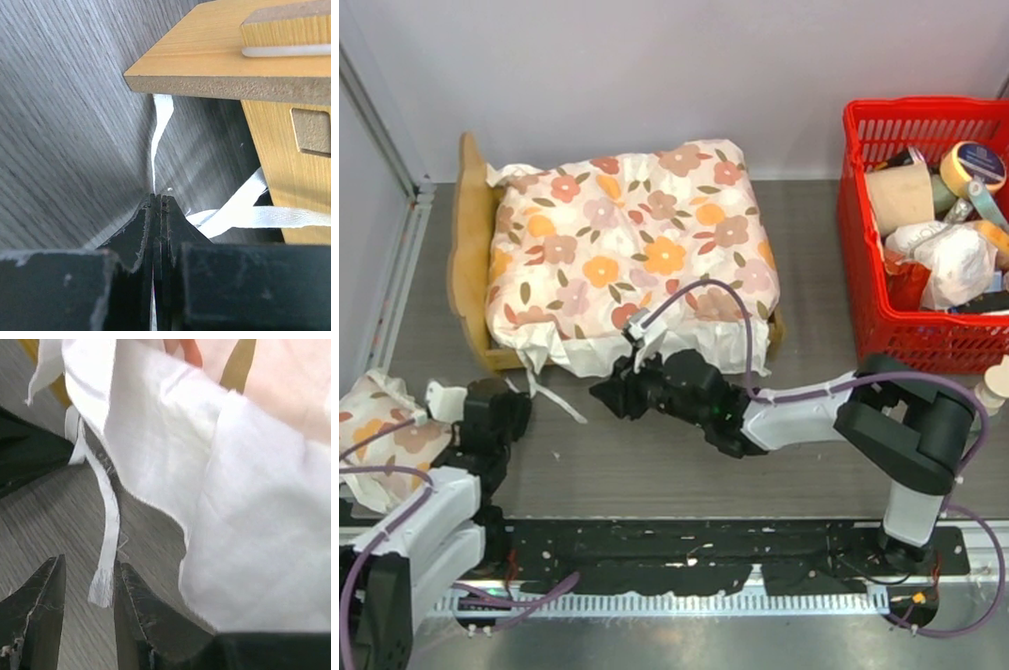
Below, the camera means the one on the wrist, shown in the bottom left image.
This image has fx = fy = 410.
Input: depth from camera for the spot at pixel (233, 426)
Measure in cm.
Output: about 15.5 centimeters
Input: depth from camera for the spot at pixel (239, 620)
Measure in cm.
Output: about 14.7 centimeters
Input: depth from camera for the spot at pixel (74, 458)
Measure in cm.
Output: about 28.2 centimeters
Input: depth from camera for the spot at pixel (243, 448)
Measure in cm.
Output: about 15.2 centimeters
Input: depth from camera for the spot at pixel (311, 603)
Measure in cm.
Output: about 13.5 centimeters
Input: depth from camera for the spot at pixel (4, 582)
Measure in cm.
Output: about 26.7 centimeters
